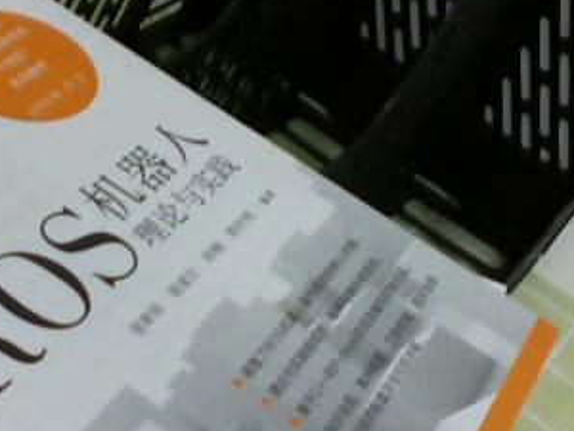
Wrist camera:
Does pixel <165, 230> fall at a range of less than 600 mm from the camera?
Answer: Yep.
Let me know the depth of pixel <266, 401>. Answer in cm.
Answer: About 27.9 cm.
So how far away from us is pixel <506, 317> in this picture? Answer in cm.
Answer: About 33.6 cm.
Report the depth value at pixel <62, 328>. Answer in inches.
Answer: About 10.8 in.
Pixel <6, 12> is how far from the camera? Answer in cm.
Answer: About 35.9 cm.
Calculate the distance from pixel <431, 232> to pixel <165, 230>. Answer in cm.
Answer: About 33.8 cm.
